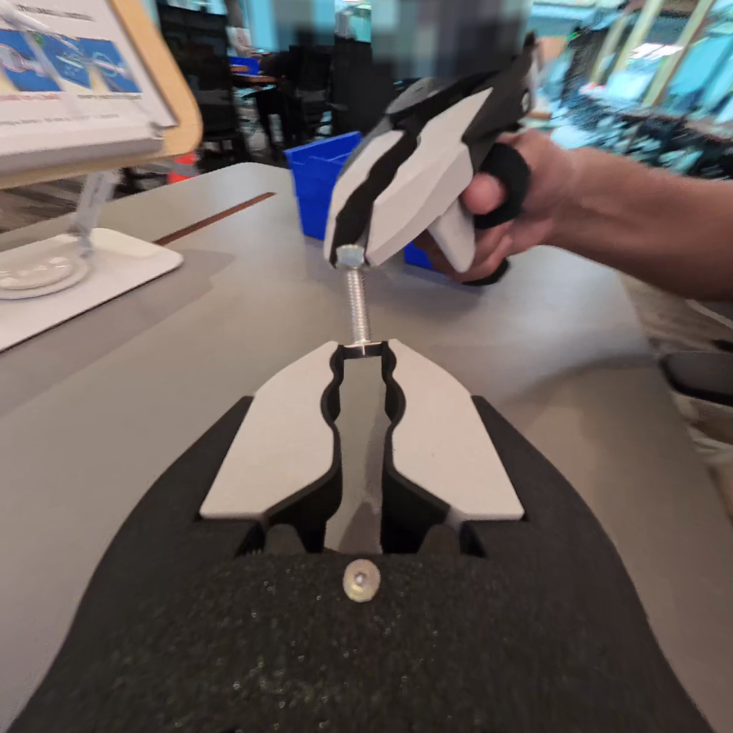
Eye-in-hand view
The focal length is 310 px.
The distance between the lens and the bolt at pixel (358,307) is 12.8 cm.
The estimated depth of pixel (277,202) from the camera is 54.0 cm.
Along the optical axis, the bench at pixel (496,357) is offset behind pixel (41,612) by 15.7 cm.
